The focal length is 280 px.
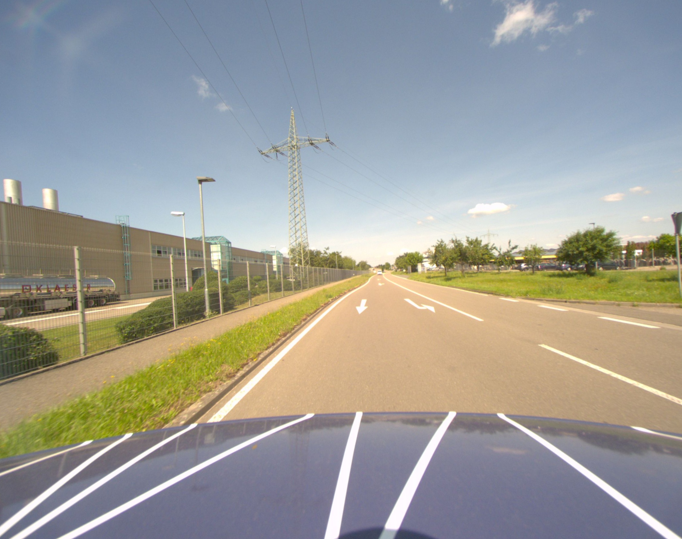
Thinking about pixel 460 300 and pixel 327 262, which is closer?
pixel 460 300

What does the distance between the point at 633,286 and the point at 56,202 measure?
64.1 m

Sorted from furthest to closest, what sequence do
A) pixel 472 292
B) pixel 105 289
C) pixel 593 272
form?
pixel 593 272 > pixel 472 292 > pixel 105 289

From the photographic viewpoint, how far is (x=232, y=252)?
65.9 m

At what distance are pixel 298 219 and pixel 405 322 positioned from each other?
49.5 metres

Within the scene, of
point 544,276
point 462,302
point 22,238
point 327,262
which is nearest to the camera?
point 462,302

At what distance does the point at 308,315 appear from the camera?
9.63 m

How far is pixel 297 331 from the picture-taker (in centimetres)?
761

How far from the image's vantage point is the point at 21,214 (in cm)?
2862

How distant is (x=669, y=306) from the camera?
8144mm

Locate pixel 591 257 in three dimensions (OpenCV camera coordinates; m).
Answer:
(19.58, -0.93, 20.21)

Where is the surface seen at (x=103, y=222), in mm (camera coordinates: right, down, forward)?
(-29746, -5838, 37038)

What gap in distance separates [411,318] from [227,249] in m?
60.8

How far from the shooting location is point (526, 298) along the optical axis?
13860mm

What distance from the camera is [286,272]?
62.5 feet

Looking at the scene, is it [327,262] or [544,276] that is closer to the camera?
[544,276]

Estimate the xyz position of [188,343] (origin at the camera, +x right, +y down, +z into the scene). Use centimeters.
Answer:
(-364, 180, 690)

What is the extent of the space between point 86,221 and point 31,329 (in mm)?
39747

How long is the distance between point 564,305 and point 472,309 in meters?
3.87

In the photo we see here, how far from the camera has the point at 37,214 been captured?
29960 millimetres

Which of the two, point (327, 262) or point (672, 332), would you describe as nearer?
point (672, 332)

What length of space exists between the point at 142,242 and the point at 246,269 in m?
39.6

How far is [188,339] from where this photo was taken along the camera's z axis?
7.33m
